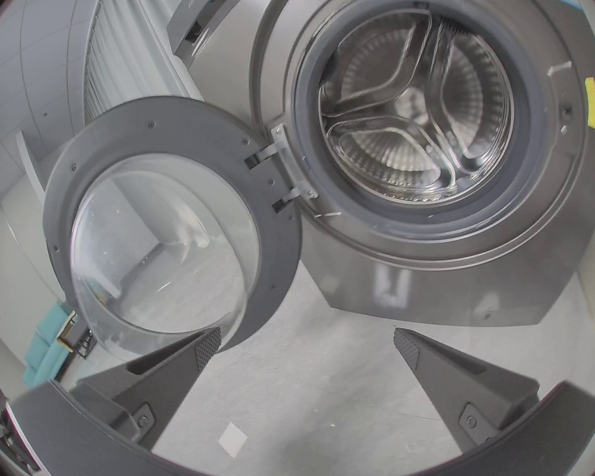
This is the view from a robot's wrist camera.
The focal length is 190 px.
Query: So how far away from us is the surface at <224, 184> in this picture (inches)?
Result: 9.6 in
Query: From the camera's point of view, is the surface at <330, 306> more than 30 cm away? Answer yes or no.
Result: yes
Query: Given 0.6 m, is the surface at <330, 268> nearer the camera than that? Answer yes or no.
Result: yes
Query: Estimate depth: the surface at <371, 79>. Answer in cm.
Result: 35.2 cm
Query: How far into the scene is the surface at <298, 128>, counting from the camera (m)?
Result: 0.244 m
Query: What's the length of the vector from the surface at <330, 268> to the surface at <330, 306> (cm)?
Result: 21.1 cm
